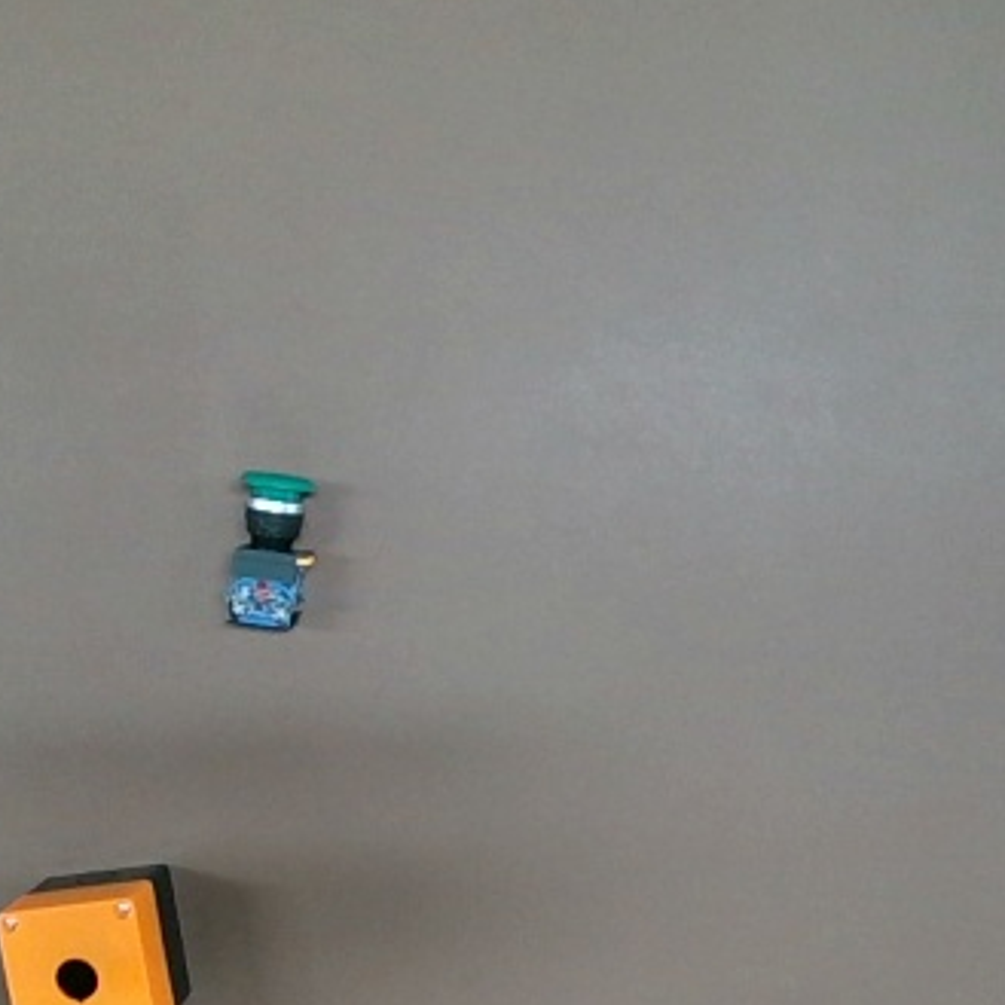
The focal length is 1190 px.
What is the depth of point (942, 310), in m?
0.600
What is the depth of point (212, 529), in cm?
62.4
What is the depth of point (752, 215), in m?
0.596
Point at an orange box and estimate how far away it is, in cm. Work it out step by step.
Position in the image: (96, 963)
Opposite edges: (8, 978), (182, 948)
Size in the image = √((182 − 8)² + (978 − 948)²) = 177 px
True size ≈ 8.8 cm
Distance from the camera = focal length × true size / size in the image = 1190 × 8.8 / 177 = 59.2 cm
